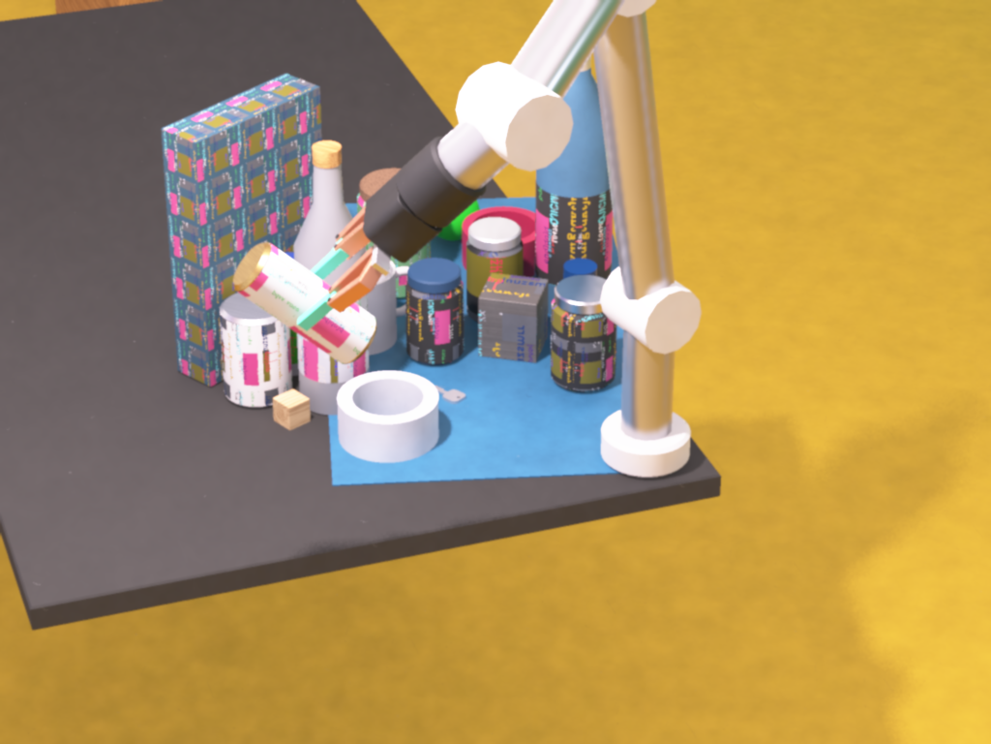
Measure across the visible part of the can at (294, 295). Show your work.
Actual size ≈ 14.0 cm
Opposite edges: (242, 259), (367, 347)
Apparent size = √((367 − 242)² + (347 − 259)²) = 153 px
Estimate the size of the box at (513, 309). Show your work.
Actual size ≈ 9.4 cm
Opposite edges: (512, 360), (514, 276)
Apparent size = √((514 − 512)² + (360 − 276)²) = 84 px
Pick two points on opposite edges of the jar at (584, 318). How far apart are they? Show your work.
Actual size ≈ 12.6 cm
Opposite edges: (584, 275), (584, 391)
Apparent size = 391 − 275 = 116 px
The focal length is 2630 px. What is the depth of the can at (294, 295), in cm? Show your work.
Depth = focal length × actual size ÷ apparent size = 2630 × 14.0 ÷ 153 = 240.7 cm
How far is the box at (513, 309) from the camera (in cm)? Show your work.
Depth = focal length × actual size ÷ apparent size = 2630 × 9.4 ÷ 84 = 294.3 cm
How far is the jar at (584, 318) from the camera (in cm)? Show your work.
Depth = focal length × actual size ÷ apparent size = 2630 × 12.6 ÷ 116 = 285.7 cm
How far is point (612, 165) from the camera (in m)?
2.557
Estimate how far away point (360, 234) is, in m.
2.404
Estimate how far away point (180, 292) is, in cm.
285.1
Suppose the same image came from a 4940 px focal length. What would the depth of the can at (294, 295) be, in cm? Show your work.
Depth = focal length × actual size ÷ apparent size = 4940 × 14.0 ÷ 153 = 452.0 cm
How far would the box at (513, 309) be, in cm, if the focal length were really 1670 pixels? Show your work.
Depth = focal length × actual size ÷ apparent size = 1670 × 9.4 ÷ 84 = 186.9 cm
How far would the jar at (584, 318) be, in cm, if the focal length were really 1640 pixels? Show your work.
Depth = focal length × actual size ÷ apparent size = 1640 × 12.6 ÷ 116 = 178.1 cm
